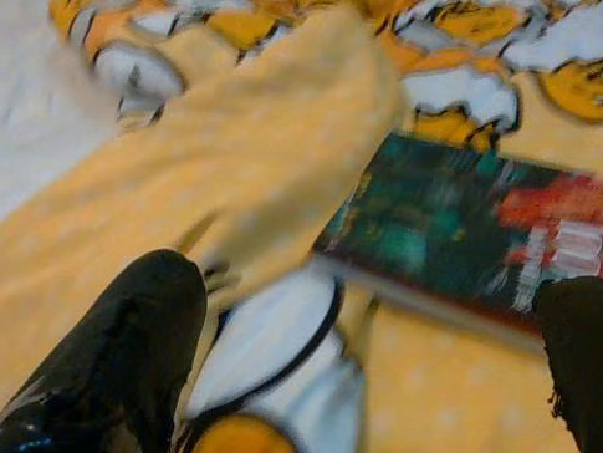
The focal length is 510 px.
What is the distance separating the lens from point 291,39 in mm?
371

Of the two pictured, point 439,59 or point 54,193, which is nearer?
point 54,193

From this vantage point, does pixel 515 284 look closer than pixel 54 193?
Yes

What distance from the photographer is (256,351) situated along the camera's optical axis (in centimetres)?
22.6

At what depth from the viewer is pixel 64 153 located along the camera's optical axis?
0.44m

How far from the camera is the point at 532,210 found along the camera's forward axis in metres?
0.28

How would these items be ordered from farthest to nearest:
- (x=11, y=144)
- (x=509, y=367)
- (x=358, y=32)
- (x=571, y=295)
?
(x=11, y=144) > (x=358, y=32) > (x=509, y=367) > (x=571, y=295)

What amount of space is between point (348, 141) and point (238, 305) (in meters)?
0.13

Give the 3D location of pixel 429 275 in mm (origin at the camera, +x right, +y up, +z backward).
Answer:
(64, -24, -249)

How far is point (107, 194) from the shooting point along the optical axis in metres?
0.30

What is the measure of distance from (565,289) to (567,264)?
7.18 inches

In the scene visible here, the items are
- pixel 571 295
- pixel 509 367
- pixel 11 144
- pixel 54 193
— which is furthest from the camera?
pixel 11 144

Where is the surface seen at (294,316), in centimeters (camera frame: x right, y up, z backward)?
(-0.4, -4.2, -23.5)

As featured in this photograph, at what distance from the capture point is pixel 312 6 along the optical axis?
619mm

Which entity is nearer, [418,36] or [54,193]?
[54,193]

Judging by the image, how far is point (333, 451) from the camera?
20.4cm

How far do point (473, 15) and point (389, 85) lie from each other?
0.27m

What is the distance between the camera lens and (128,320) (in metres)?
0.07

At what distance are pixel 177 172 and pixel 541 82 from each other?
0.31 metres

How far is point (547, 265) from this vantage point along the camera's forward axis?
25.2cm

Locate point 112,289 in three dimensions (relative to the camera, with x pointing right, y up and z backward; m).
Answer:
(-0.031, -0.010, -0.084)

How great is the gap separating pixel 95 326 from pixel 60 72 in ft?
1.90

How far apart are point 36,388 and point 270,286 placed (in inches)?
7.35
